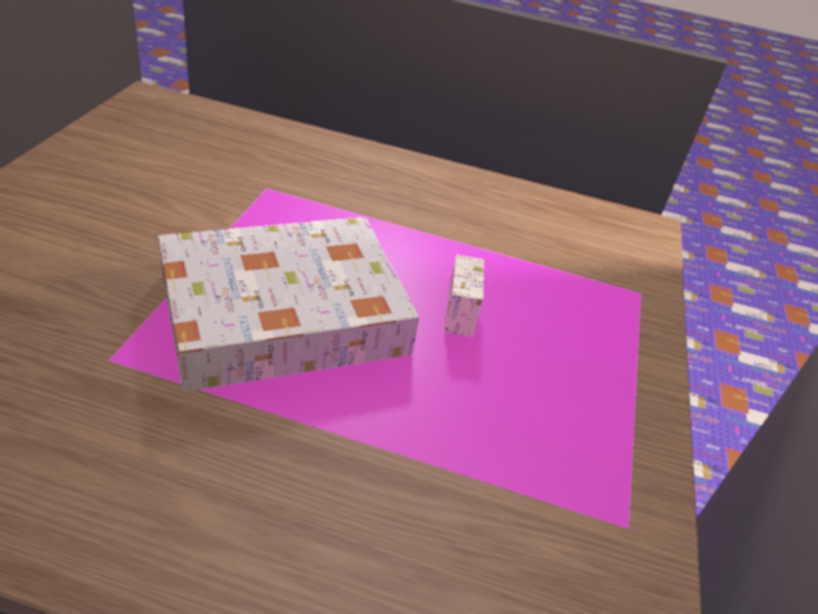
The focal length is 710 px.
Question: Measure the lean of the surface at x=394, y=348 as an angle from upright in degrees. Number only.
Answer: 0

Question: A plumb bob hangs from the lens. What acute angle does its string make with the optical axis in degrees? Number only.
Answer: 50

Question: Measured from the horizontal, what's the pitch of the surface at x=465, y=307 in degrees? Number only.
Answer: 90

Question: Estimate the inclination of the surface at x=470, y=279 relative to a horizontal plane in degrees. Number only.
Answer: 0

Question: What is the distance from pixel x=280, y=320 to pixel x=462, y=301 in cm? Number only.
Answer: 18.4

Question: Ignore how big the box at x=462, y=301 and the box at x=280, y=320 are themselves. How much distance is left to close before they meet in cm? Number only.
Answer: 4.5

